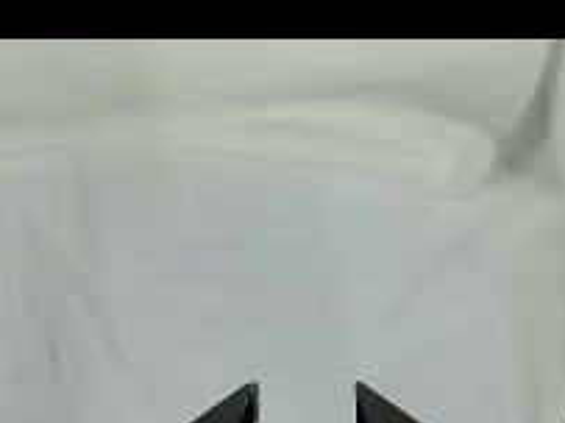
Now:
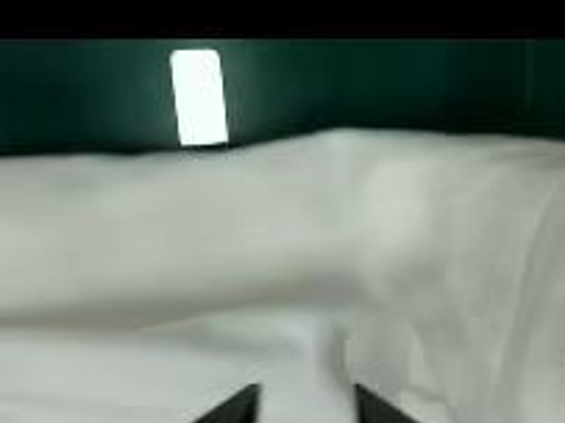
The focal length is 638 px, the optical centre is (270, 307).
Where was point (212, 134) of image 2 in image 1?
out of view
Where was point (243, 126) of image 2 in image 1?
out of view
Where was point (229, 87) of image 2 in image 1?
out of view
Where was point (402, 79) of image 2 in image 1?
out of view
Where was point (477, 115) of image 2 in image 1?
out of view
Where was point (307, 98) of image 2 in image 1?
out of view
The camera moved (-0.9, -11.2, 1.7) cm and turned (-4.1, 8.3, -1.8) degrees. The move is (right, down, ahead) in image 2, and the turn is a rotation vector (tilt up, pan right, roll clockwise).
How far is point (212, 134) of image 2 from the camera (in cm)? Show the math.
Match in image 1: out of view, so can't triangulate
Depth by eye ≈ 25.6 cm
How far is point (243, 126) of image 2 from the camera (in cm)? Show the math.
Match in image 1: out of view, so can't triangulate
Depth by eye ≈ 25.5 cm
